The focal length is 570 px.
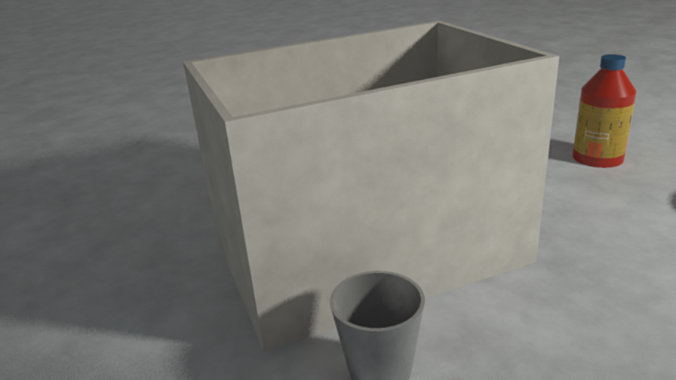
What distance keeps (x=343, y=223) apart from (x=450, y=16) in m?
1.44

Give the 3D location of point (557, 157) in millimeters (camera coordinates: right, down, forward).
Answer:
(318, -48, 826)

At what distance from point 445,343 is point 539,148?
203 mm

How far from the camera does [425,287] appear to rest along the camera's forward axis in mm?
557

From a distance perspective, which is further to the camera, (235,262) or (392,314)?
(235,262)

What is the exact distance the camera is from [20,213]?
78.3 cm

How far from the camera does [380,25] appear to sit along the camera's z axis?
171.7 centimetres

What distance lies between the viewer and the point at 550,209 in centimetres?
69.7

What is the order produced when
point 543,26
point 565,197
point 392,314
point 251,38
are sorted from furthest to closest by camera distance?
point 251,38
point 543,26
point 565,197
point 392,314

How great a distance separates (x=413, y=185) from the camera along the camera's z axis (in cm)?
49.9

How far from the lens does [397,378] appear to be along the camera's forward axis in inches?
17.79

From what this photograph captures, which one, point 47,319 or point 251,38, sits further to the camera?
point 251,38

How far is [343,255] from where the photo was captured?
1.645 feet

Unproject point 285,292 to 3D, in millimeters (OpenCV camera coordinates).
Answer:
(-45, 89, 494)

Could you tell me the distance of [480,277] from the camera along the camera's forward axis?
58.1 cm

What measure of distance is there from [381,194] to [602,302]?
242mm

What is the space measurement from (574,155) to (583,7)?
1.13 m
